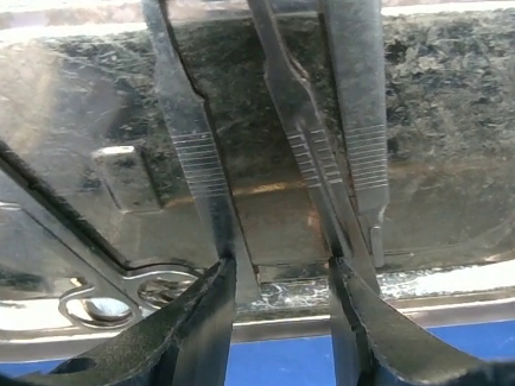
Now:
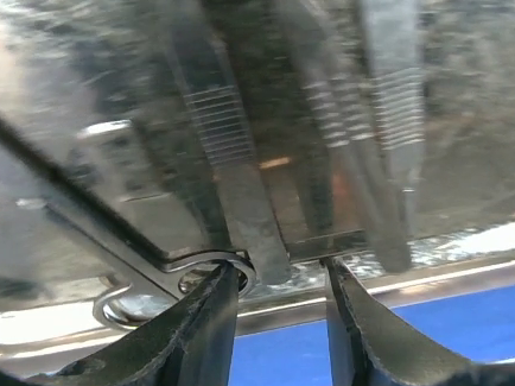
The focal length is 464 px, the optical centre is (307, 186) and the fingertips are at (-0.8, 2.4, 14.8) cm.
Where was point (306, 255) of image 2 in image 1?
[277, 277]
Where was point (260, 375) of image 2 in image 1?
[237, 383]
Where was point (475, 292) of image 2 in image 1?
[440, 327]
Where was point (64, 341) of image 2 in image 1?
[54, 333]
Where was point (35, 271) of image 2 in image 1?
[38, 265]
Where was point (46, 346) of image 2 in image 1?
[38, 335]
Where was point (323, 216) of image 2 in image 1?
[298, 243]
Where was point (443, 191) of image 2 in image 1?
[409, 232]
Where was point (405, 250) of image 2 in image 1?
[374, 281]
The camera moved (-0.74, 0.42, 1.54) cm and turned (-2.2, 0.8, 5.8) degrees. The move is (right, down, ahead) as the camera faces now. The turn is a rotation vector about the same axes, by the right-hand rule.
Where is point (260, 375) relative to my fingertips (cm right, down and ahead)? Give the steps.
Same point in image 1: (237, 383)
Lens distortion: small
Corrected for the turn = (237, 383) rotated by (2.2, -0.8, -5.8) degrees = (251, 369)
Disparity in x = 251 - 260 = -9 px, too small to triangulate
Depth ~ 21.5 cm
Right of the camera = (x - centre x) * depth / focal length = (260 - 307) * 21.5 / 464 = -2.2 cm
Down from the camera = (y - centre y) * depth / focal length = (375 - 186) * 21.5 / 464 = 8.8 cm
From the fingertips = (right, down, depth) - fingertips = (-2.2, 8.8, 21.5) - (-0.8, 2.4, 14.8) = (-1.4, 6.4, 6.7) cm
Between the fingers? no
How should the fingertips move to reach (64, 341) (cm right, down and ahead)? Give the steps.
Same point in image 1: (54, 333)
Lens distortion: small
Corrected for the turn = (54, 333) rotated by (2.2, -0.8, -5.8) degrees = (64, 340)
Disparity in y = 340 - 341 = -1 px, too small to triangulate
Depth ~ 16.0 cm
Right of the camera = (x - centre x) * depth / focal length = (64 - 307) * 16.0 / 464 = -8.4 cm
Down from the camera = (y - centre y) * depth / focal length = (341 - 186) * 16.0 / 464 = 5.3 cm
From the fingertips = (right, down, depth) - fingertips = (-8.4, 5.3, 16.0) - (-0.8, 2.4, 14.8) = (-7.6, 2.9, 1.2) cm
Between the fingers? no
